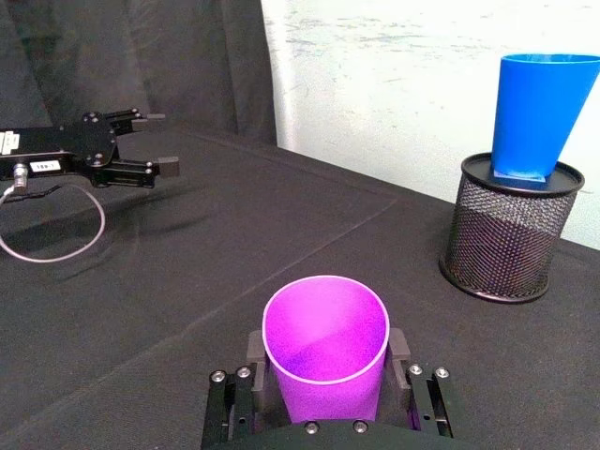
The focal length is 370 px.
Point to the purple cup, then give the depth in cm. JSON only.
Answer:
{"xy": [326, 313], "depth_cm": 17.3}

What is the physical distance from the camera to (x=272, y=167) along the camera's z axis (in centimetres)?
57.7

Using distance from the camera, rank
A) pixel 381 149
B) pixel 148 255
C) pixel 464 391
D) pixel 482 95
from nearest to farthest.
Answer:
pixel 464 391 → pixel 148 255 → pixel 482 95 → pixel 381 149

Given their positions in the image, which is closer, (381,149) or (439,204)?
(439,204)

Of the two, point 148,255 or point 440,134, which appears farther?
point 440,134

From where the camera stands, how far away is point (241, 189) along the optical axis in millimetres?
507

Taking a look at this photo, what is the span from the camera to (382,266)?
346 millimetres

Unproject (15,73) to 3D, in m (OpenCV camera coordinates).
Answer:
(-0.485, -0.260, 0.625)

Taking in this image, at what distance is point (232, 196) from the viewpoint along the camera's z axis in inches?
19.29

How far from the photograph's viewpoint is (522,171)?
0.912 ft

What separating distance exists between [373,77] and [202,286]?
2.076ft

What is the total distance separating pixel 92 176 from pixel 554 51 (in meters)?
0.627

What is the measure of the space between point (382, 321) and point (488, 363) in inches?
5.50

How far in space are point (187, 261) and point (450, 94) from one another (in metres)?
0.564

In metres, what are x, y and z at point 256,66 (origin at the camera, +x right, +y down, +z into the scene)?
(-0.103, -0.386, 0.888)

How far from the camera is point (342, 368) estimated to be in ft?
0.602

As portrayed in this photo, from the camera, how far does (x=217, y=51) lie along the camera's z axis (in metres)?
0.819

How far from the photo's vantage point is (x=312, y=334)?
0.578 ft
